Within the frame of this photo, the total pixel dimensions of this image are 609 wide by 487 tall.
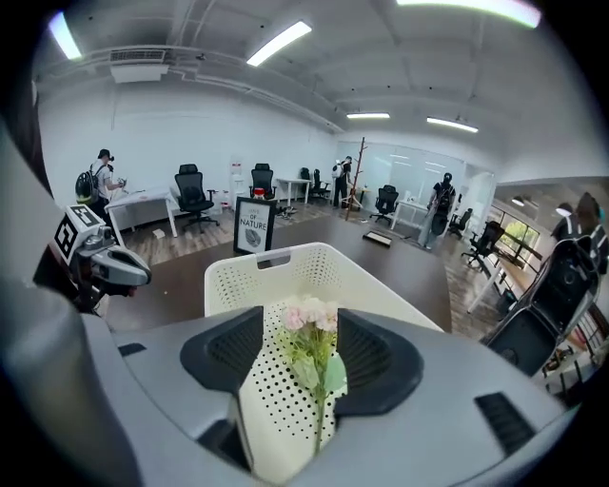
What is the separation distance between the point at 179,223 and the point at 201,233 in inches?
35.71

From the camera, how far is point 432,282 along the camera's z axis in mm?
426

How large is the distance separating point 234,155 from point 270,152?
1008mm

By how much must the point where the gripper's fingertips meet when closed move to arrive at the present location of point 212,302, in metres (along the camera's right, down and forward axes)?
(-0.119, 0.037, 0.071)

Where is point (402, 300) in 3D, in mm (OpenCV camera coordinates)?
(151, 91, 183)

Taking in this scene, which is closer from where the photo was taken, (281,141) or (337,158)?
(281,141)

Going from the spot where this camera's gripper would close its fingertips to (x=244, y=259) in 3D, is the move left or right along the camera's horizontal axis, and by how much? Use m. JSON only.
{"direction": "left", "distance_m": 0.097}

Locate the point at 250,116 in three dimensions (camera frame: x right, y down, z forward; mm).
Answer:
(-1232, -3000, 2762)

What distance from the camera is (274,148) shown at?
351.3cm

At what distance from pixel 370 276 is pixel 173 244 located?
259.0 cm

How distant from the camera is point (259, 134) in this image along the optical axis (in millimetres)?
3096

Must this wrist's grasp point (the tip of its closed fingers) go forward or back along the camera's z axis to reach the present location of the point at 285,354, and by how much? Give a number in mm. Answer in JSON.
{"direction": "forward", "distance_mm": 119}

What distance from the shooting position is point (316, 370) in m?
0.188

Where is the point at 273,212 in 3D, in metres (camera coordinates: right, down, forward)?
(-0.088, -0.086, 0.443)

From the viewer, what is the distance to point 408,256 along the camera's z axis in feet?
1.962

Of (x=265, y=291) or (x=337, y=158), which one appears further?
(x=337, y=158)

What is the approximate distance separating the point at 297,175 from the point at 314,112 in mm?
2042

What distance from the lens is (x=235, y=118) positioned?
256.1cm

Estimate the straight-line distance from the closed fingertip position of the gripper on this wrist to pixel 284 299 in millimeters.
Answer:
254

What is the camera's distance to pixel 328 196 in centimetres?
528.9

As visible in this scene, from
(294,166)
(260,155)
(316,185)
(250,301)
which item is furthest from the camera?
(316,185)

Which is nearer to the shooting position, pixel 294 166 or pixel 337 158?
pixel 294 166

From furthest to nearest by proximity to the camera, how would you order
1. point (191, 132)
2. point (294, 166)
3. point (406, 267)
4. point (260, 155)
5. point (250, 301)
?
point (294, 166)
point (260, 155)
point (191, 132)
point (406, 267)
point (250, 301)

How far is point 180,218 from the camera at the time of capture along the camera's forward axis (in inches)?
104.10

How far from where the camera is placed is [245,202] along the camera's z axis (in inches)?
18.39

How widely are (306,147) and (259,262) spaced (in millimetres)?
4831

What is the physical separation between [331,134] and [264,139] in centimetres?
293.3
